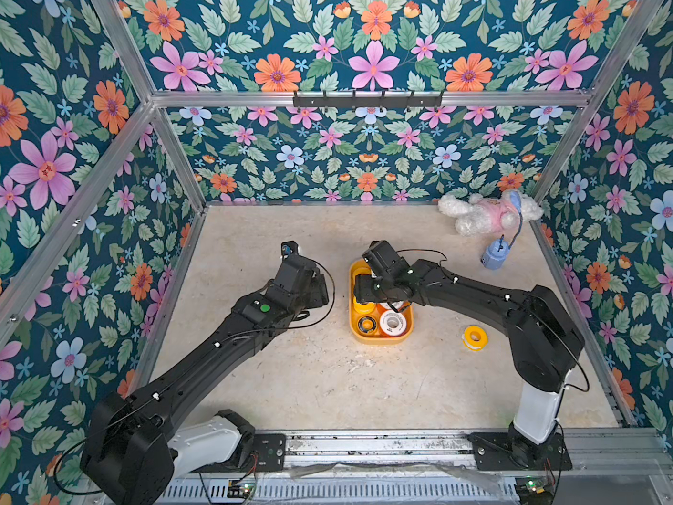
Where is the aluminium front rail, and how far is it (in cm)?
(308, 453), 76.6 cm
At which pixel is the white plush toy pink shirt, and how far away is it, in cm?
(475, 215), 105.7 cm
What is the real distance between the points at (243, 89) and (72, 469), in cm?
94.2
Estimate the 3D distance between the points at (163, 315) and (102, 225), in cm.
32.9
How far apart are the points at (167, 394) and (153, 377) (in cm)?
52.1
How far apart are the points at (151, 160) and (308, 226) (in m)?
0.497
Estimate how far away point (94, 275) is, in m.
0.783
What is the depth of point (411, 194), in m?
1.237
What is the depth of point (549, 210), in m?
1.185
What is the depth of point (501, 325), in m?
0.494
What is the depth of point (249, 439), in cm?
66.2
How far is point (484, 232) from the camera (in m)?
1.091
